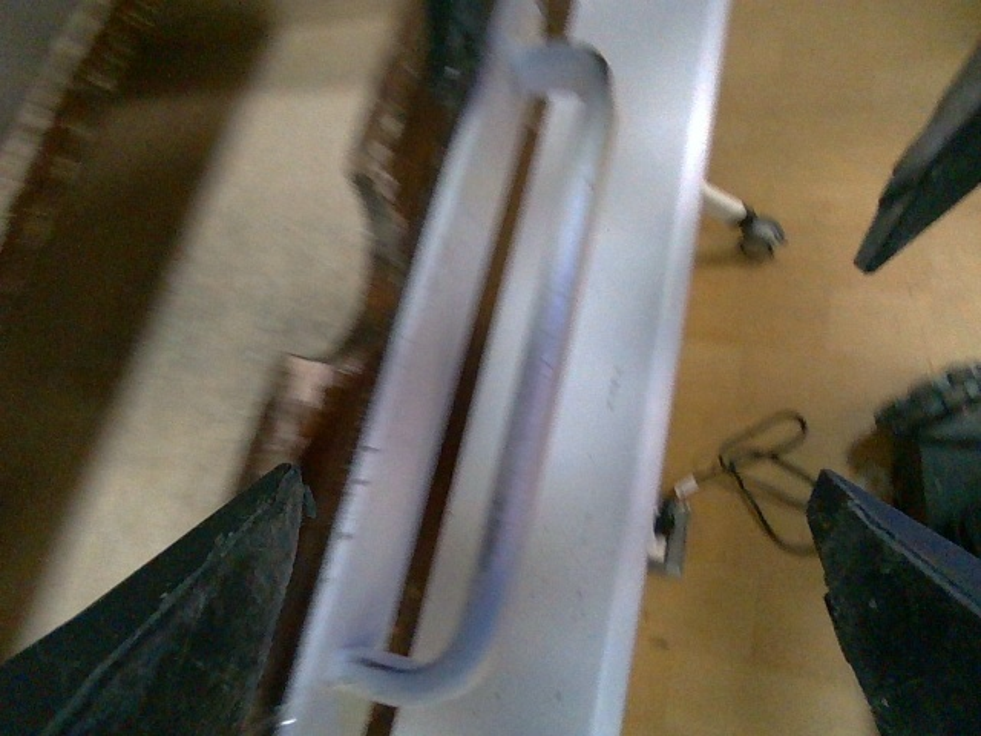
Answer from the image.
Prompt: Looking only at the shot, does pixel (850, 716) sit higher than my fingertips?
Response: no

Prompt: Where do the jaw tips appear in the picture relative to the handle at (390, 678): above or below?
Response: above

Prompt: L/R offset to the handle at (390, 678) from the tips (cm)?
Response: left: 2.9 cm

